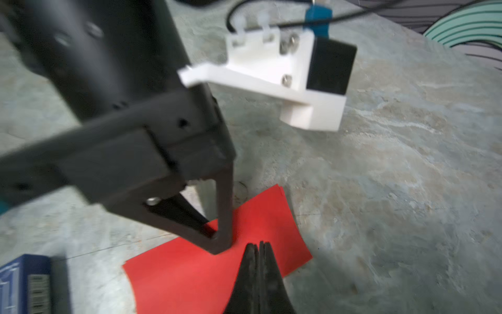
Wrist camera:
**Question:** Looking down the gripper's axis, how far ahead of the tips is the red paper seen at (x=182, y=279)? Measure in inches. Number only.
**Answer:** 0.5

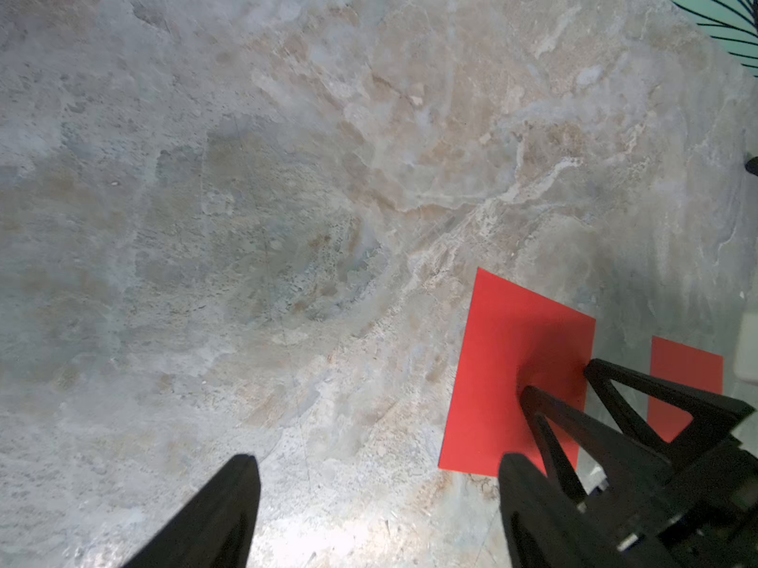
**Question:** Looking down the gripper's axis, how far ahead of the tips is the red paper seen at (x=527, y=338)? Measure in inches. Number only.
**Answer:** 5.0

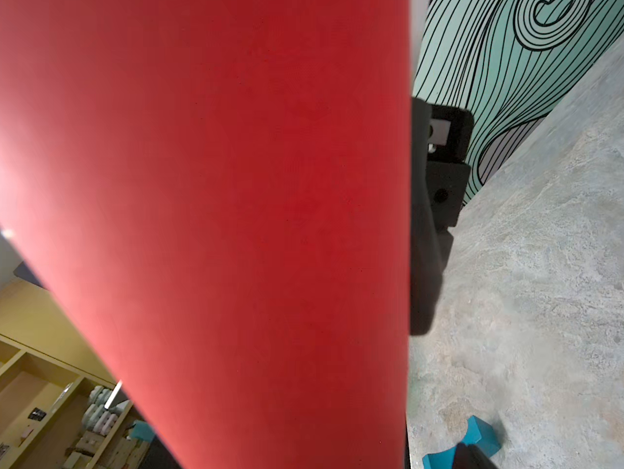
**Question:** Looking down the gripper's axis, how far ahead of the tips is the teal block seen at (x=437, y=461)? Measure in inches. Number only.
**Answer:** 6.3

